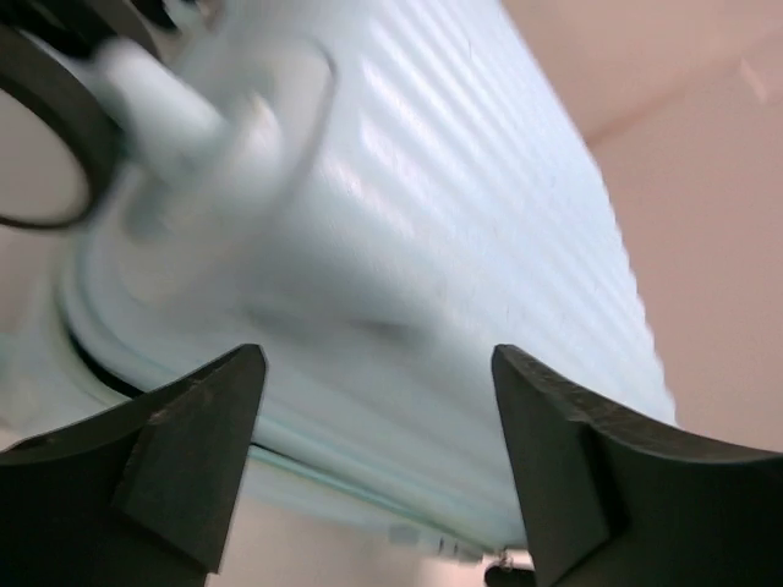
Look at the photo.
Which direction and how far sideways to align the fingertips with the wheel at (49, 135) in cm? 7 cm to the left.
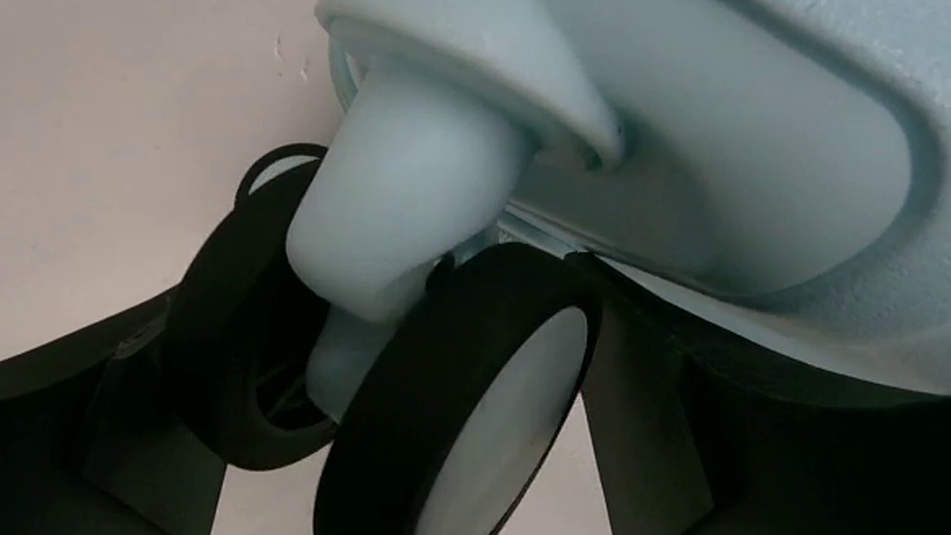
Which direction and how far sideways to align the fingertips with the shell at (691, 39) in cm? 4 cm to the right.
